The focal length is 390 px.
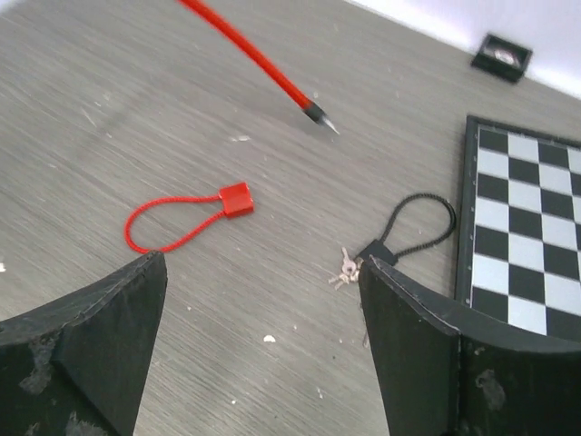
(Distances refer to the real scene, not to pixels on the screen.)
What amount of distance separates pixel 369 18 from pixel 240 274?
18.19 inches

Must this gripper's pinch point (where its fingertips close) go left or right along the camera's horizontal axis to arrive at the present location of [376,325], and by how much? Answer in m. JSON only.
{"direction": "right", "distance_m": 0.038}

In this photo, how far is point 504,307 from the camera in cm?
38.7

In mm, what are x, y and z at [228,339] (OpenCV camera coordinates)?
(-59, 115, 368)

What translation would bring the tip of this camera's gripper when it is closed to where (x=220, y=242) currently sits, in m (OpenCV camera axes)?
(-0.064, 0.009, 0.265)

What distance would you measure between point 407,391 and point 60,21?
67.6 centimetres

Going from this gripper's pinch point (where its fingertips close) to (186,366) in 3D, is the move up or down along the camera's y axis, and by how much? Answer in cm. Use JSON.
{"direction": "down", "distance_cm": 11.8}

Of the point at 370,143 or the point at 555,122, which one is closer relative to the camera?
the point at 370,143

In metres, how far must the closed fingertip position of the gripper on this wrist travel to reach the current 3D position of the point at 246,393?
0.244

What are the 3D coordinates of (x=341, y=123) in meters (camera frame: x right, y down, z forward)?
(0.065, -0.120, 0.508)

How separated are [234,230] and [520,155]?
351 millimetres

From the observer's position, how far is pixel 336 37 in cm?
58.8

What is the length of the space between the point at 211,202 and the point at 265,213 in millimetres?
62

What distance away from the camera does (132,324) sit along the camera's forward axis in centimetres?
11.0

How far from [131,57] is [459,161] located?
45.9 cm

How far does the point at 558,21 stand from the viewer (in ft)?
1.776

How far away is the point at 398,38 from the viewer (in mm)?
600

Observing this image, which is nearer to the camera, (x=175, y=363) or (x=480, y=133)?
(x=175, y=363)

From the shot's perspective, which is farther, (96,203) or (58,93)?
(58,93)

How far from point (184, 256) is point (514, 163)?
0.394 metres

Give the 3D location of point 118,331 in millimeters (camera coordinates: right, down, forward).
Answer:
(-45, 29, 99)

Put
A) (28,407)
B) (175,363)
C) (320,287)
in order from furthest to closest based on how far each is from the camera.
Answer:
1. (320,287)
2. (175,363)
3. (28,407)

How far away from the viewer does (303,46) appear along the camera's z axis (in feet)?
1.882

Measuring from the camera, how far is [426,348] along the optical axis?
8.8cm

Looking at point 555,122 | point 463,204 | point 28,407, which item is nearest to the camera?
point 28,407

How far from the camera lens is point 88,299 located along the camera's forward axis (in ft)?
0.309

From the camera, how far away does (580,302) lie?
396 mm
